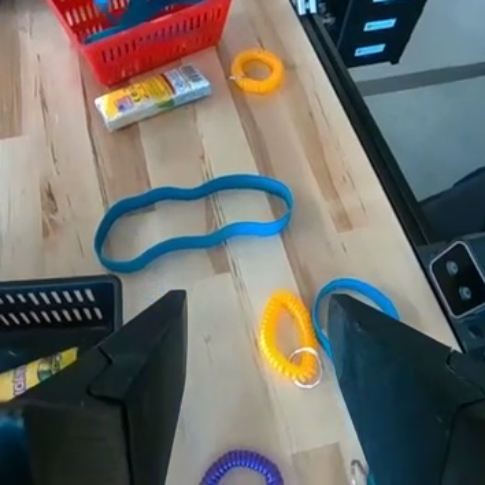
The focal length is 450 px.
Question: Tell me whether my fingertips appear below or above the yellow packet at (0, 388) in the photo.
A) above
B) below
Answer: A) above

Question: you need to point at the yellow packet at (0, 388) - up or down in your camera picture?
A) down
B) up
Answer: A) down

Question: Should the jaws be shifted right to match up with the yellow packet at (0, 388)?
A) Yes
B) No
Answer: B) No

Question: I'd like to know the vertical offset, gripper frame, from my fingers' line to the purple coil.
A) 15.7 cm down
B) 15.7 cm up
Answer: A) 15.7 cm down

